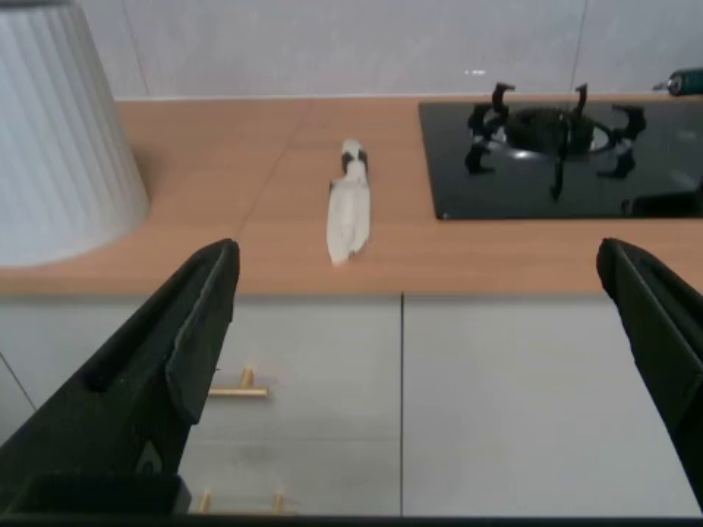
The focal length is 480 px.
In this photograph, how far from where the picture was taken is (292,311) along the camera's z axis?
0.422m

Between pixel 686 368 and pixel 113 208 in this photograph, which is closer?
pixel 686 368

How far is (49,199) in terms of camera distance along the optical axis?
16.30 inches

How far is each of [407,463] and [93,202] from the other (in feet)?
1.471

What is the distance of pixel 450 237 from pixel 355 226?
0.087m

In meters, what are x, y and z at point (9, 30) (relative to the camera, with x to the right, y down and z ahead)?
(-0.248, -0.170, 0.363)

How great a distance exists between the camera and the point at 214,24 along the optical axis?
0.829 metres

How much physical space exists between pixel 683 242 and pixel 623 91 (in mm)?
545

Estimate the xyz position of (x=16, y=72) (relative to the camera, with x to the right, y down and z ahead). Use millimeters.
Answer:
(-249, -143, 373)

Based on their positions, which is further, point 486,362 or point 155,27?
point 155,27

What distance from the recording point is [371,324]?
429 mm

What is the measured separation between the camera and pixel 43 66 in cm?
38.7

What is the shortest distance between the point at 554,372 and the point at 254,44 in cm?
72.3

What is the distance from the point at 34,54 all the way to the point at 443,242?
35.7 centimetres

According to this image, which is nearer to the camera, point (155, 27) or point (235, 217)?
point (235, 217)

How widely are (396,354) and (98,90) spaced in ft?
1.182

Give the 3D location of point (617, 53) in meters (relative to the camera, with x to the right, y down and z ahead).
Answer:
(0.463, -0.367, 0.793)

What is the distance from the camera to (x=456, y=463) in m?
0.581

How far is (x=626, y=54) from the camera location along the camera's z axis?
793 mm

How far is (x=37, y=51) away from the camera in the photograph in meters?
0.381

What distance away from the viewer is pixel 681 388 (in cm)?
8.8

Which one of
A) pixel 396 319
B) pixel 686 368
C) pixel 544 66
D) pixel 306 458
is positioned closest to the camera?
pixel 686 368

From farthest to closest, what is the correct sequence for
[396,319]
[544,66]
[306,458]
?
1. [544,66]
2. [306,458]
3. [396,319]
